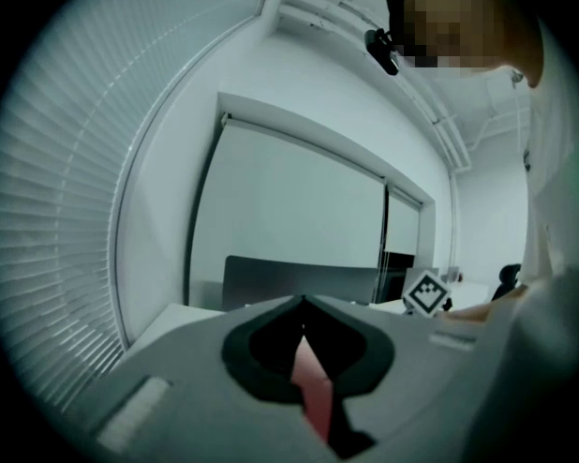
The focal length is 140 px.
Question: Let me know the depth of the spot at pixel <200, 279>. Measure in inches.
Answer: 25.4 in

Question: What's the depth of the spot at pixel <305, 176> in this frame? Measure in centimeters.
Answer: 85.7 cm

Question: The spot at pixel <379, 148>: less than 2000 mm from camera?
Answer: yes

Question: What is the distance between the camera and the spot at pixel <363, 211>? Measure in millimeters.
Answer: 1017 mm

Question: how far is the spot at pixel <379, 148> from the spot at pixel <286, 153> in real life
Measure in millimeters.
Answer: 781 mm

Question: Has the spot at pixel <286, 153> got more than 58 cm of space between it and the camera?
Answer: yes

